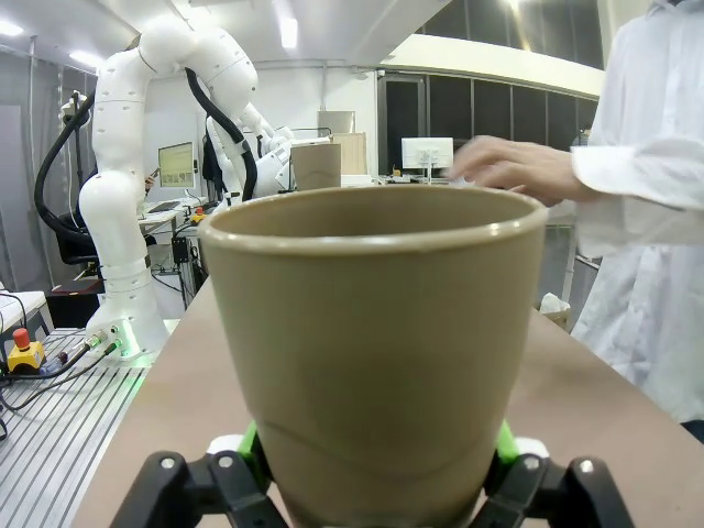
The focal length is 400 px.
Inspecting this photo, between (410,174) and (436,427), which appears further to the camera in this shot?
(410,174)

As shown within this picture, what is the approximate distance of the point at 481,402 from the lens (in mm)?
70

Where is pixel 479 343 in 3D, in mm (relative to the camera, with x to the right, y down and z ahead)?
(21, 11, 63)

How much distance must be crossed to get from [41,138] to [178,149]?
86.27 inches

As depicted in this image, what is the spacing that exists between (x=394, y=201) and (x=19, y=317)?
1.045 metres

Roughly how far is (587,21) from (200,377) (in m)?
7.318

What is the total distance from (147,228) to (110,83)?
80.75 inches

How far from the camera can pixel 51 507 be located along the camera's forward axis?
0.360 meters

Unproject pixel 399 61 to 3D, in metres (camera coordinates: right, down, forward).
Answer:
(0.712, -3.181, 5.219)

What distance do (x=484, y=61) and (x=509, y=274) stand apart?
6.391 m

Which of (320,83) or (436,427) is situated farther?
(320,83)

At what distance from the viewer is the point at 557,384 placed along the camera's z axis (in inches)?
16.45

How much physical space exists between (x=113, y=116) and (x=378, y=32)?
4.401 m

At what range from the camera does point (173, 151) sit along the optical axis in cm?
293.3

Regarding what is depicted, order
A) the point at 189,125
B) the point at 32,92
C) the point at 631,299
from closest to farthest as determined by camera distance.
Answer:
the point at 631,299 < the point at 32,92 < the point at 189,125

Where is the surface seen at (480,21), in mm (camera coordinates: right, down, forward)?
(1959, -3884, 4924)

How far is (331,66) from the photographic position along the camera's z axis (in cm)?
528.3

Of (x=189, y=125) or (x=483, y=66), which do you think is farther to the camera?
(x=483, y=66)

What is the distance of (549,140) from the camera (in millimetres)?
5620

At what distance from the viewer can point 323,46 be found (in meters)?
4.645

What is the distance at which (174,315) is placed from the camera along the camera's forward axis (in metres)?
2.428

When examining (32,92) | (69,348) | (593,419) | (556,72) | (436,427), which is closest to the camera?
(436,427)

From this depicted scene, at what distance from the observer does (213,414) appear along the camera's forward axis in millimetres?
394
